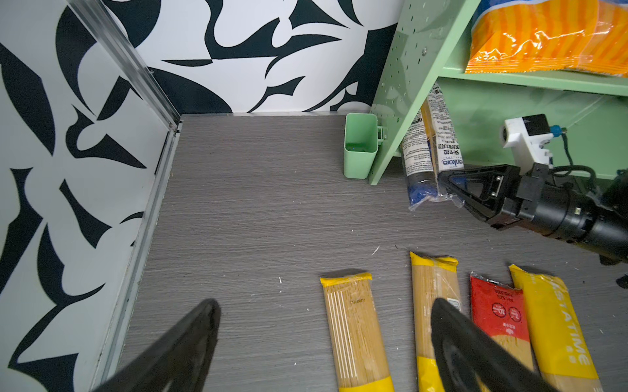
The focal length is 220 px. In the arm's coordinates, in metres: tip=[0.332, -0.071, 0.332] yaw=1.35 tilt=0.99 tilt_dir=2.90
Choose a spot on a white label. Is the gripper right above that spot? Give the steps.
White label: pixel (415, 146)
Spot straight below the gripper: (314, 321)
Offset right in the image: about 0.158 m
Offset up in the image: about 0.228 m
Image right, in the arm's axes = (cos(yaw), sin(yaw)) = (cos(1.35), sin(1.35)) = (0.219, 0.976)
Image up, in the arm's axes = (-sin(yaw), cos(yaw)) = (-0.976, 0.219)
Move = offset right * image right + offset up * image up = 0.158 * (0.219, 0.976) + 0.228 * (-0.976, 0.219) = (-0.188, 0.204) m
New position = tip + move = (0.332, -0.071) + (-0.188, 0.204) = (0.144, 0.133) m
Length of the move = sqrt((-0.188)^2 + 0.204^2) = 0.277 m
Lined up (within 0.02 m)? 0.277 >= 0.02, so no
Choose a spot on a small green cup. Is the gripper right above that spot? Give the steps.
Small green cup: pixel (358, 129)
Spot straight below the gripper: (314, 321)
Offset right in the image: about 0.090 m
Offset up in the image: about 0.337 m
Image right, in the arm's axes = (cos(yaw), sin(yaw)) = (cos(1.35), sin(1.35)) = (0.219, 0.976)
Image up, in the arm's axes = (-sin(yaw), cos(yaw)) = (-0.976, 0.219)
Move = offset right * image right + offset up * image up = 0.090 * (0.219, 0.976) + 0.337 * (-0.976, 0.219) = (-0.309, 0.162) m
New position = tip + move = (0.332, -0.071) + (-0.309, 0.162) = (0.023, 0.091) m
Length of the move = sqrt((-0.309)^2 + 0.162^2) = 0.349 m
Lined up (within 0.02 m)? 0.349 >= 0.02, so no
